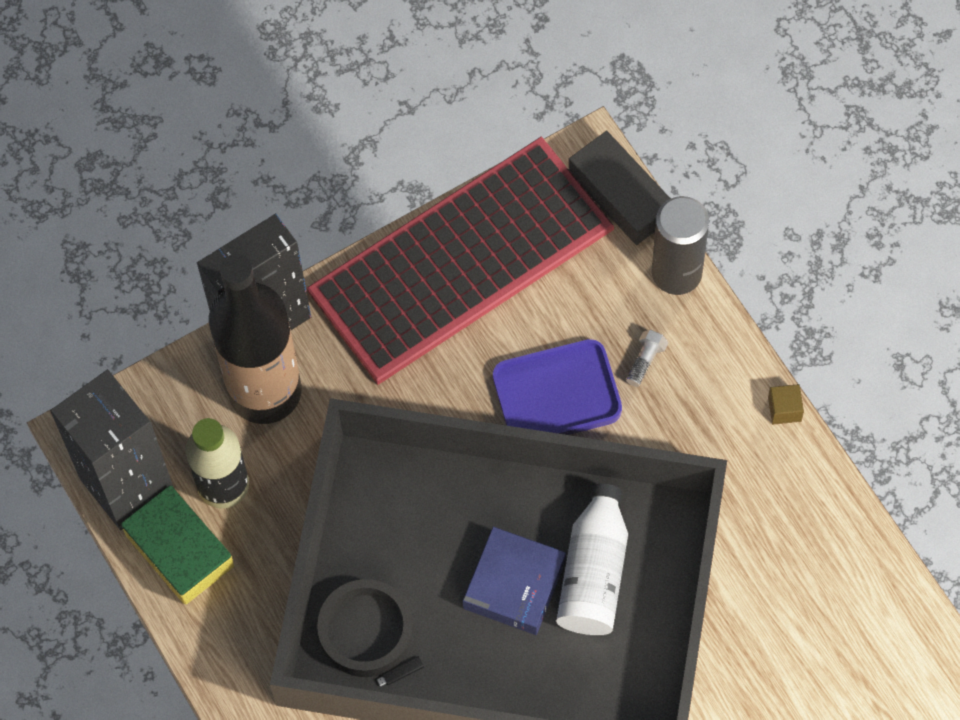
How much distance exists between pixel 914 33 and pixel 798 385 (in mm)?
1279

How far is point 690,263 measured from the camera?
2877 millimetres

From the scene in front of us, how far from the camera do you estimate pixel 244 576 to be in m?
2.841

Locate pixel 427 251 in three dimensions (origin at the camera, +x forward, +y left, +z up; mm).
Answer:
(2956, 55, 113)

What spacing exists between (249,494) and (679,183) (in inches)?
48.76

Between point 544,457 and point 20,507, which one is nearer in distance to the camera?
point 544,457

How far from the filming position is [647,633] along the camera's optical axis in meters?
2.807

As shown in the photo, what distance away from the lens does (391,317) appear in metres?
2.928

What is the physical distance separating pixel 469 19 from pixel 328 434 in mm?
1354

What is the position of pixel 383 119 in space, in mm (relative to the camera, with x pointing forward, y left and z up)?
(3984, 136, 338)

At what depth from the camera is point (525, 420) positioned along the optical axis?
9.502ft

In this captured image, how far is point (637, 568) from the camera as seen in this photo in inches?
111.53

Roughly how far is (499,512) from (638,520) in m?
0.140

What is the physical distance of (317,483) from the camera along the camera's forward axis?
9.178 ft

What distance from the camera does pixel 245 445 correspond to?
9.498 ft

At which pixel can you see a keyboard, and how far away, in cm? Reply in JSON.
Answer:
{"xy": [459, 259], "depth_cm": 295.2}

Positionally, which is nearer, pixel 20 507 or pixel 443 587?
pixel 443 587

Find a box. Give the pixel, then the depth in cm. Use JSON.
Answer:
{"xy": [112, 447], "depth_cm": 268.9}

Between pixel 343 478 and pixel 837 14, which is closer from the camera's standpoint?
pixel 343 478
